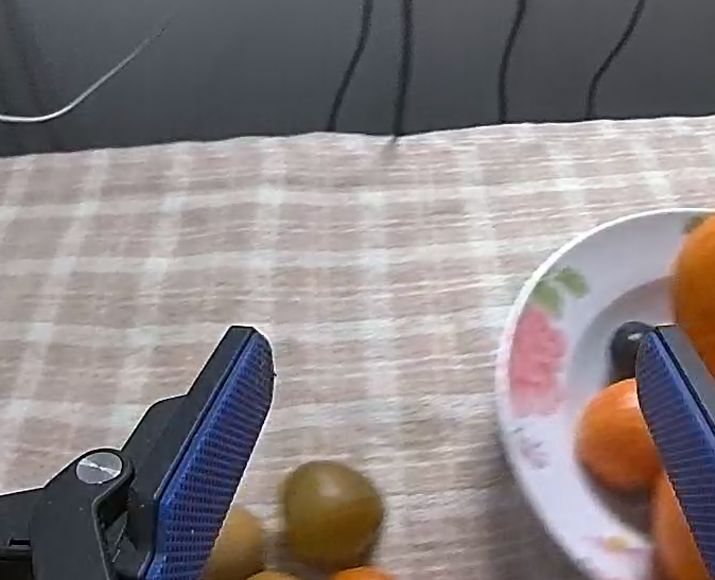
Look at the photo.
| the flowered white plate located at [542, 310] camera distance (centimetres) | 22.4 |
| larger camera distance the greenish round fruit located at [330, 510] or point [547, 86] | point [547, 86] |
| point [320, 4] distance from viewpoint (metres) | 0.420 |
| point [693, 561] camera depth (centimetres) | 13.8 |
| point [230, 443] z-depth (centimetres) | 10.0 |
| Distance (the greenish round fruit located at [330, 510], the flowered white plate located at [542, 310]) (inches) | 4.0 |
